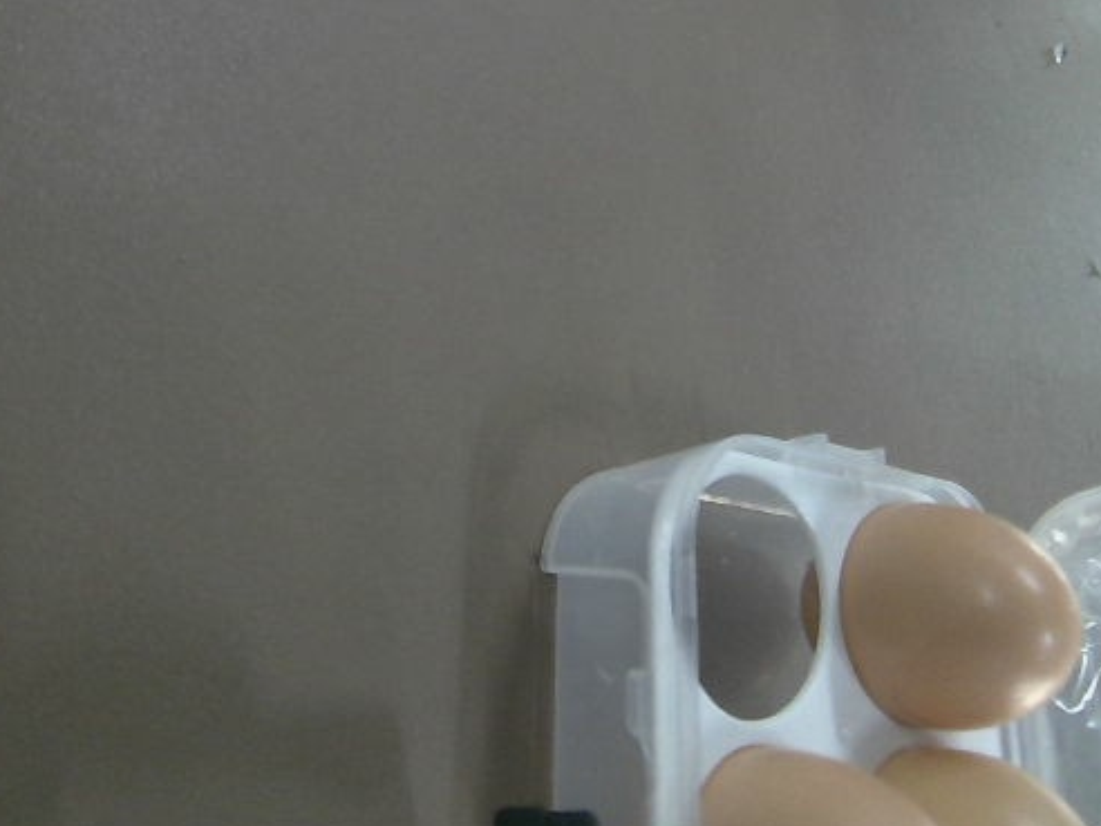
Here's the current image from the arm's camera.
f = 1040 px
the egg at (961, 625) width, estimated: 41 millimeters.
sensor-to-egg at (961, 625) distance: 185 millimeters.
